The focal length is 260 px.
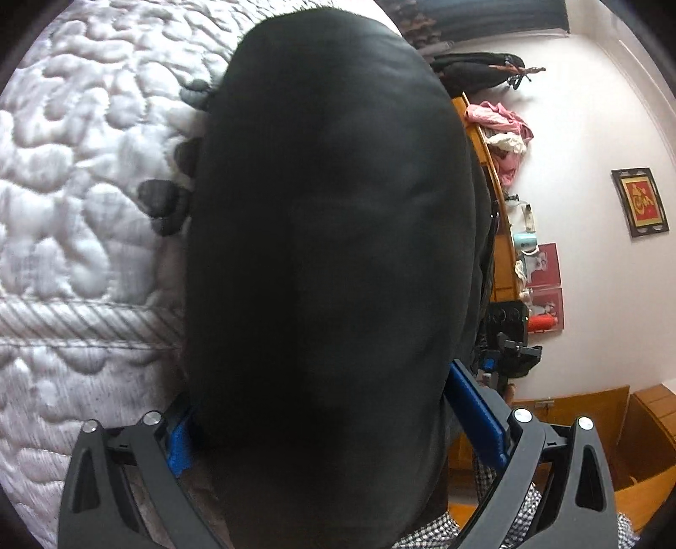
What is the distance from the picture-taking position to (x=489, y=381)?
0.273 m

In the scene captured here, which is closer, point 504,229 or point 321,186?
point 321,186

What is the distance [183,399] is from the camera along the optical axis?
0.079 m

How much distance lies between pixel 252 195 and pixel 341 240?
0.029m

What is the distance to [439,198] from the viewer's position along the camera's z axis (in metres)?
0.084

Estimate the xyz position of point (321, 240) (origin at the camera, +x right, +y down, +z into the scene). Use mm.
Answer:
(-4, -13, 70)

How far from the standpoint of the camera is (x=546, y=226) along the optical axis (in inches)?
65.00

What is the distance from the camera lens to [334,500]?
6.8 centimetres

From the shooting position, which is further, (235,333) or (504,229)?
(504,229)

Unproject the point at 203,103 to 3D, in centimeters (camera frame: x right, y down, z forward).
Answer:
(-6.4, -8.8, 8.9)

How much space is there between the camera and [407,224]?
3.09 inches

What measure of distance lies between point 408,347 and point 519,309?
0.716 feet

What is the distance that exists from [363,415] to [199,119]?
0.138 m

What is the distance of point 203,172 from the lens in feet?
0.232

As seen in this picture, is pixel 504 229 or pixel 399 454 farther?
pixel 504 229

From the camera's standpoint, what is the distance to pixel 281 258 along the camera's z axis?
68mm

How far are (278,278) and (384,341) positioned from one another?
36 mm

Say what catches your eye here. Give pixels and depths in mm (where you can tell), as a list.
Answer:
- wooden shelf [503, 237]: 1547 mm
- white quilted bed [85, 190]
- black pants [330, 237]: 70 mm
